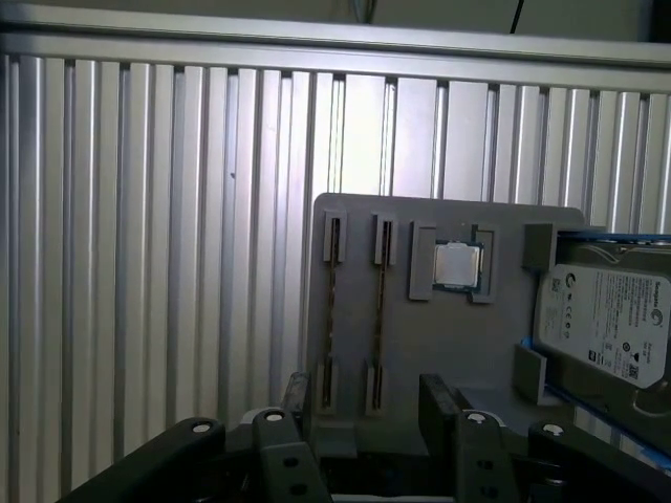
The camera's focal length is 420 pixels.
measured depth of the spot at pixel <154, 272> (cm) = 31.2
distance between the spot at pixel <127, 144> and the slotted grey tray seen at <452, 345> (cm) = 28.8
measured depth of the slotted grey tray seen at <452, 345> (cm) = 31.5
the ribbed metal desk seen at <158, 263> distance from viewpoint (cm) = 31.2
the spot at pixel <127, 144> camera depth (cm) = 30.7
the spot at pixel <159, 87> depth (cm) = 30.5
